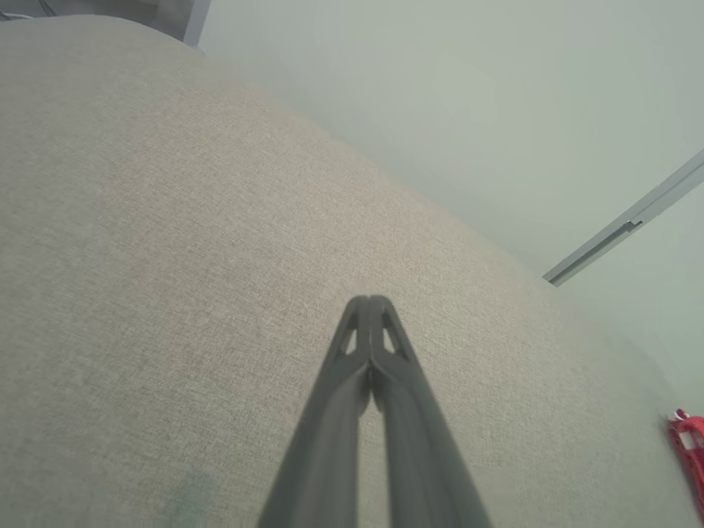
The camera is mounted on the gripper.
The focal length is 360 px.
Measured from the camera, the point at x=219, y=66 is 44 cm away.
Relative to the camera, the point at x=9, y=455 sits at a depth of 14 cm.
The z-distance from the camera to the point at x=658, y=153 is 71 cm.
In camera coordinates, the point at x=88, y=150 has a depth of 24 cm.
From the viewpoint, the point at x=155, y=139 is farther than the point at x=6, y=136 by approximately 6 cm.
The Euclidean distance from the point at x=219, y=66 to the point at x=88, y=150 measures 26 cm.
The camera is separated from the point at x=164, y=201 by 24 cm.
